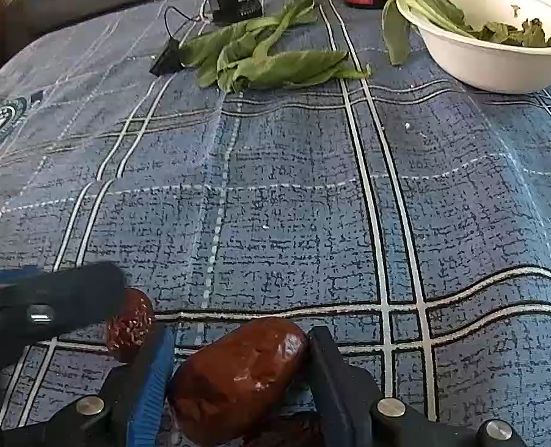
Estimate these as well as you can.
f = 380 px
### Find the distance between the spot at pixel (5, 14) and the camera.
46 inches

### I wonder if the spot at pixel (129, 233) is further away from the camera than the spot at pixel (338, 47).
nope

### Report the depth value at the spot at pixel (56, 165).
9 inches

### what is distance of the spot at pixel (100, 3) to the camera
43 inches

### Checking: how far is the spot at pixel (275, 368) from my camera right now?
4 inches

